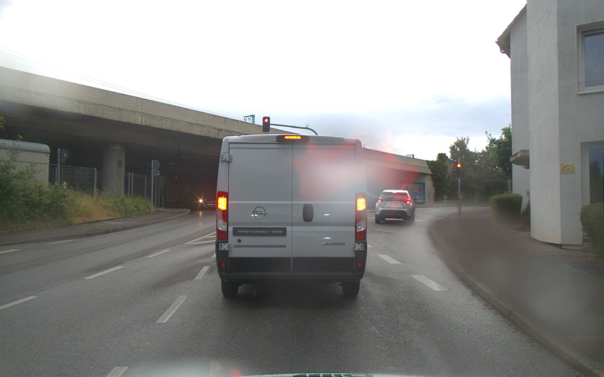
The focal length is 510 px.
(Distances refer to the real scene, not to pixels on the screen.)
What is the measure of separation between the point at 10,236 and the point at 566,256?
16.2m

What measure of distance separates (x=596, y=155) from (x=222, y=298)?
12.8 meters

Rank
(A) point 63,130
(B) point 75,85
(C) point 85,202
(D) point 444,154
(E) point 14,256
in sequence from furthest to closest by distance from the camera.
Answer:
1. (D) point 444,154
2. (A) point 63,130
3. (B) point 75,85
4. (C) point 85,202
5. (E) point 14,256

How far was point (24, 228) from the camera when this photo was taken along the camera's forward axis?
58.8 ft

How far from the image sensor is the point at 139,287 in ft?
26.6

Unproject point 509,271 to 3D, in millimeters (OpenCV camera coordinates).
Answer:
(3585, 1459, 9009)

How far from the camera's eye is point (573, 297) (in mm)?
6893

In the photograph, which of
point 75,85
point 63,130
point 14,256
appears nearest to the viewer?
point 14,256

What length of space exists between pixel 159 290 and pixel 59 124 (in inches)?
1132

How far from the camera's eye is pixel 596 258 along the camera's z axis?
1032 centimetres

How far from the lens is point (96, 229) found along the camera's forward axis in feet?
62.4

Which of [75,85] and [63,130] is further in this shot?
[63,130]

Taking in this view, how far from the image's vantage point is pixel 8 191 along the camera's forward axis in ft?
58.3

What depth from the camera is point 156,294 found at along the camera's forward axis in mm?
7572

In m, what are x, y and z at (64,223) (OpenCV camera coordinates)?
(-9.50, 1.42, 19.88)

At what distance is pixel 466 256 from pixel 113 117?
27.6 meters

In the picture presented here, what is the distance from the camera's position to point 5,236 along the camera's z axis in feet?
54.3

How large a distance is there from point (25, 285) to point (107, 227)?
12.2 metres

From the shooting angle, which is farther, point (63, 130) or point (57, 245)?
point (63, 130)

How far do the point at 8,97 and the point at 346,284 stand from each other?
91.3 feet

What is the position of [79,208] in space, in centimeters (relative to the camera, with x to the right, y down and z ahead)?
(-983, 96, 2199)

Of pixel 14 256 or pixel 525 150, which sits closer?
pixel 14 256

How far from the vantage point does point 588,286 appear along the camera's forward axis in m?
7.42
